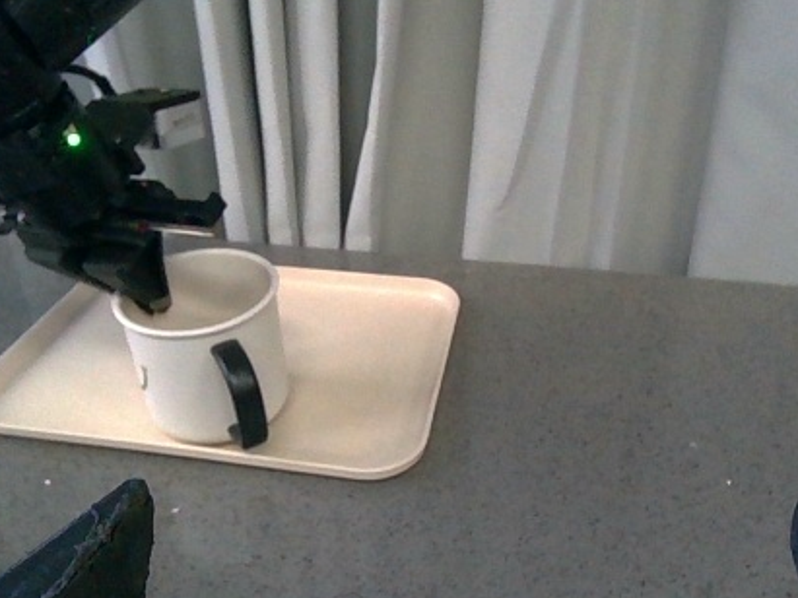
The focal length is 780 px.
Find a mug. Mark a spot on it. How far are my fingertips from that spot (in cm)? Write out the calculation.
Where the fingertips would meet: pixel (471, 507), depth ≈ 10.0 cm
Mug: pixel (200, 350), depth ≈ 42.1 cm
Ahead = object depth - fingertip depth = 42.1 - 10.0 = 32.1 cm
Right of the fingertips ≈ -12.2 cm
Down from the fingertips ≈ -1.3 cm
Distance = sqrt(ahead^2 + right^2 + down^2) = sqrt(32.1^2 + (-12.2)^2 + (-1.3)^2) = 34.4 cm
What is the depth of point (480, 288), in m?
0.638
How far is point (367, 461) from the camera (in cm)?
45.9
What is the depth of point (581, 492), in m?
0.438
